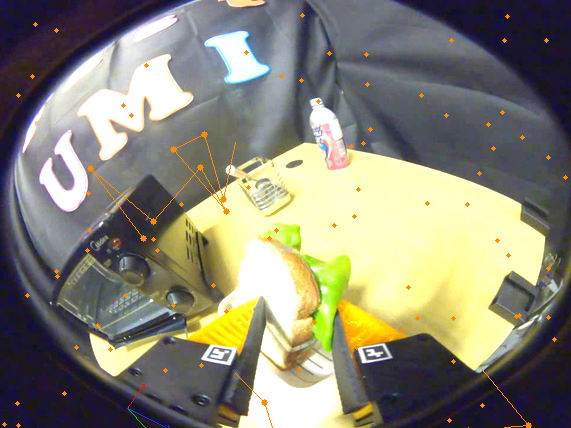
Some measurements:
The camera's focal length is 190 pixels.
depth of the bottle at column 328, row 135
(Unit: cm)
roughly 38 cm
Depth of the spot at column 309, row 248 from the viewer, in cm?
roughly 28 cm
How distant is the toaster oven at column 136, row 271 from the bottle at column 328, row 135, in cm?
roughly 43 cm
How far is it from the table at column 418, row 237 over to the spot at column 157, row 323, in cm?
roughly 40 cm
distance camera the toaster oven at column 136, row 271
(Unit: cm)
roughly 14 cm
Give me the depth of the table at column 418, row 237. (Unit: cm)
roughly 22 cm
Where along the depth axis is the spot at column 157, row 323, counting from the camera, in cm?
roughly 20 cm
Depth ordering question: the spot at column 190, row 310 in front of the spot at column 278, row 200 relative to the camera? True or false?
true
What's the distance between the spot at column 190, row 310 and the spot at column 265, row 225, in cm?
roughly 21 cm
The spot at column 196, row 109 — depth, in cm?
roughly 48 cm
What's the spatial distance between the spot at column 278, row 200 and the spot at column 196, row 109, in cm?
roughly 45 cm
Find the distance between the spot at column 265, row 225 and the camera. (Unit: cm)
roughly 36 cm
